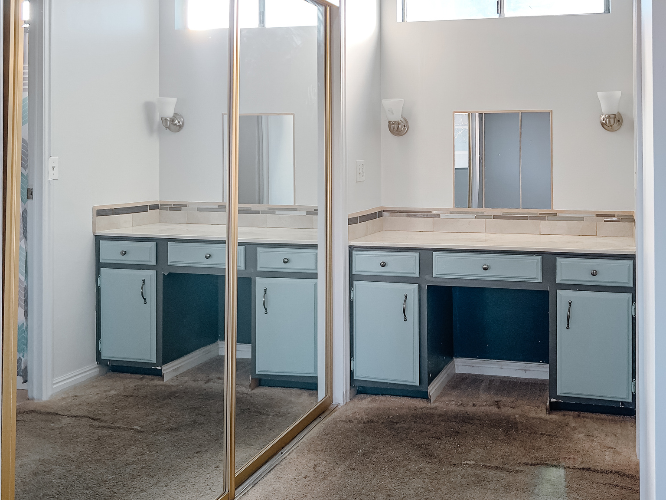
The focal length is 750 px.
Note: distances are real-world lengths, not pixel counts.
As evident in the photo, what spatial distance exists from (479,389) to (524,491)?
1.30 metres

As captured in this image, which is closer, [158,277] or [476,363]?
[158,277]

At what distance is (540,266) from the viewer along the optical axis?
343cm

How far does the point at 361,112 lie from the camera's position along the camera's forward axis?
3875mm

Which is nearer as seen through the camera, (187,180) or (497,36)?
(187,180)

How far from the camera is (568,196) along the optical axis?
3964 mm

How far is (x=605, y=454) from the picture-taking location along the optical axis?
2.95m

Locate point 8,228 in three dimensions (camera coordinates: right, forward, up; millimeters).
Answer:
(-679, 1560, 46)

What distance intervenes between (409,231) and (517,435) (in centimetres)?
141

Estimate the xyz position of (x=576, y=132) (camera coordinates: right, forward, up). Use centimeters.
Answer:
(127, 393, 62)

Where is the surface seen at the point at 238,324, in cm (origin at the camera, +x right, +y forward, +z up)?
(-33, 264, -26)

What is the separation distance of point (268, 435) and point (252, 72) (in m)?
1.37

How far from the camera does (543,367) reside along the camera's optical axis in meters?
4.11

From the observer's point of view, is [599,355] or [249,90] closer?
[249,90]

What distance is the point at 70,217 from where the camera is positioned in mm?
1750

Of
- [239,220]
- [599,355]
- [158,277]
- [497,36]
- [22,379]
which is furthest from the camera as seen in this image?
[497,36]

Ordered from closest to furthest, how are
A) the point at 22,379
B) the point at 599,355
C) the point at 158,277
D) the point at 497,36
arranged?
the point at 22,379 < the point at 158,277 < the point at 599,355 < the point at 497,36

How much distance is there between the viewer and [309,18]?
10.6 ft

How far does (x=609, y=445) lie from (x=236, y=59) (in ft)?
6.89

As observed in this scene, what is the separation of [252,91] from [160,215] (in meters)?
0.77

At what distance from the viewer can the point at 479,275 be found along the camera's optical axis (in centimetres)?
350

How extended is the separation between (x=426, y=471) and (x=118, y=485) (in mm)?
1257

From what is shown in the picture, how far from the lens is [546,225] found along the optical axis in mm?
4006
